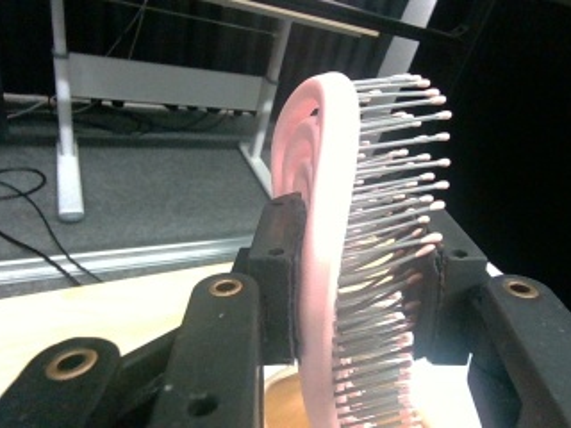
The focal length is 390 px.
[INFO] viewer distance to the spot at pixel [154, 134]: 1775 millimeters.
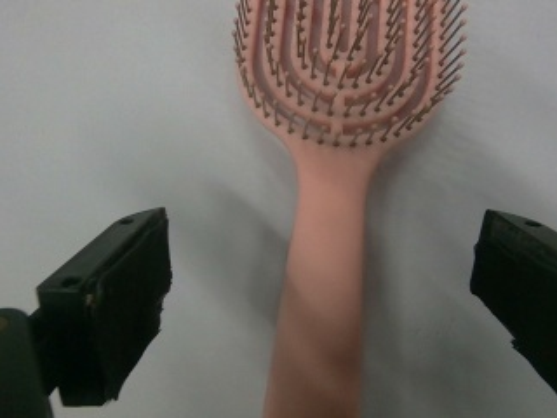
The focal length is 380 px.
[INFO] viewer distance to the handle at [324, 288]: 108 millimeters.
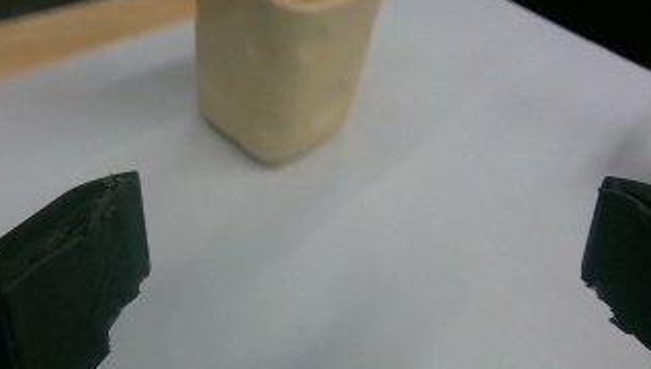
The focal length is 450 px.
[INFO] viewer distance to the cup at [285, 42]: 209 millimeters.
